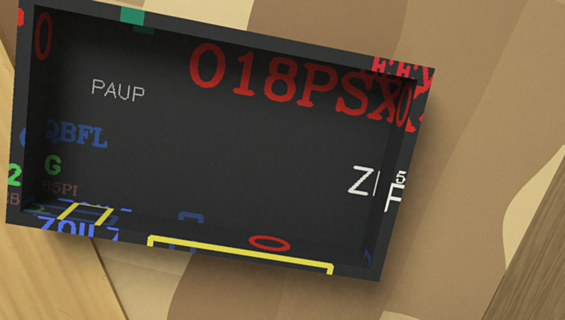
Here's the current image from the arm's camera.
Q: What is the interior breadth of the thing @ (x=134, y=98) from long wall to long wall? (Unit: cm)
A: 6.6
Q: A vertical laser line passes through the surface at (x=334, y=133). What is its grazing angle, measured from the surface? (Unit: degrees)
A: 90
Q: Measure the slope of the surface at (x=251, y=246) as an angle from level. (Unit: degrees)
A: 89
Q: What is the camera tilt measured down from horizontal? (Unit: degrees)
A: 76
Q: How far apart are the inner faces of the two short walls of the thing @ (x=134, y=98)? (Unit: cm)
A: 11.8
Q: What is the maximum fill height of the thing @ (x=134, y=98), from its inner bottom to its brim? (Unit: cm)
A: 1.6
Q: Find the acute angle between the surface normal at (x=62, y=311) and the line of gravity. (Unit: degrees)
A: 0
